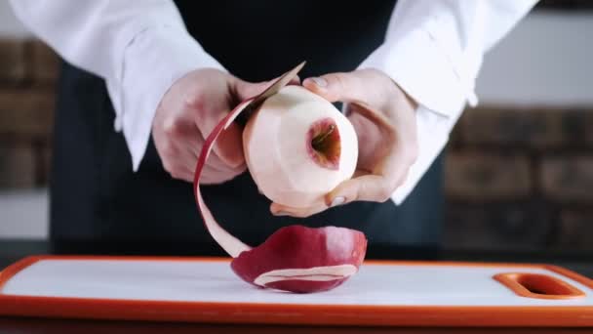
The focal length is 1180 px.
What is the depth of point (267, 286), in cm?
72.5
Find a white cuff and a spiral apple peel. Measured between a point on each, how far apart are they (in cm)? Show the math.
White cuff: at (151, 80), depth: about 88.4 cm
Spiral apple peel: at (297, 189), depth: about 70.6 cm
Gap in the image plane: about 13.5 cm
Depth gap = 88.4 - 70.6 = 17.8 cm
Straight-line distance = sqrt(gap in the image plane^2 + depth gap^2) = sqrt(13.5^2 + 17.8^2) = 22.3 cm
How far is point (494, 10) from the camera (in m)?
1.004
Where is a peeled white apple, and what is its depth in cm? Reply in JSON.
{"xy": [298, 147], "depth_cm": 69.3}
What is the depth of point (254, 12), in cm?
102.0
